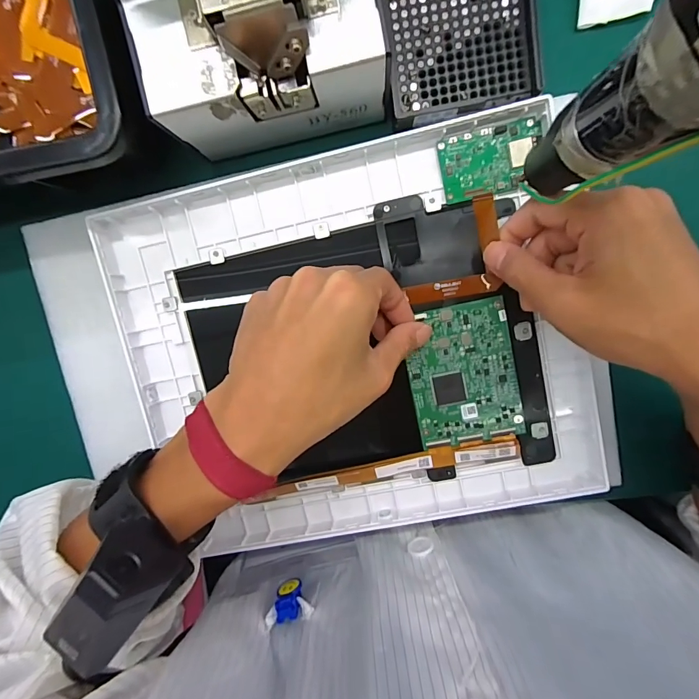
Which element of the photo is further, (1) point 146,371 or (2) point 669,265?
(1) point 146,371

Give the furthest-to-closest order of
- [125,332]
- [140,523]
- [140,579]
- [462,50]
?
[125,332] → [462,50] → [140,523] → [140,579]

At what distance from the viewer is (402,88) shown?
9.94 inches

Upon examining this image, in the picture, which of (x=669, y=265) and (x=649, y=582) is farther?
(x=649, y=582)

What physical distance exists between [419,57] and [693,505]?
35.1 centimetres

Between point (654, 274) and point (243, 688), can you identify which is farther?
point (243, 688)

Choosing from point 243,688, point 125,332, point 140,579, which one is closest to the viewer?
point 140,579

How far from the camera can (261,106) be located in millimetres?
216

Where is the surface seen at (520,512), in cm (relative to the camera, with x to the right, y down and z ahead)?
(13.6, 13.0, 32.0)

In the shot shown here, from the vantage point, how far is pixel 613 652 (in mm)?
217

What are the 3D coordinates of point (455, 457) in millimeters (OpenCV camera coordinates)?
(74, 76, 282)

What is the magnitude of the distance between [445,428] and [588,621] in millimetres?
134

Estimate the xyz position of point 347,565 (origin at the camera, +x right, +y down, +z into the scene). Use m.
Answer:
(-0.001, 0.167, 0.312)

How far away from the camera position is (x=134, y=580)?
159 millimetres

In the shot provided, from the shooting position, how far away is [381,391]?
0.222 m

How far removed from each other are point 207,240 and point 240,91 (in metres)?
0.104

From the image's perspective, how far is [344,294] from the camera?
19.6 centimetres

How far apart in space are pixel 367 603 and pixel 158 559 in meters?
0.138

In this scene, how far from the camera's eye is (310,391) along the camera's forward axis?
19.4 cm

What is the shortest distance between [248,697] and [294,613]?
5.1cm

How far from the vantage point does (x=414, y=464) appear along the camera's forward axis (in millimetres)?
284

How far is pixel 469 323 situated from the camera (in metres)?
0.265

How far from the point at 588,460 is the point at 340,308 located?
217mm
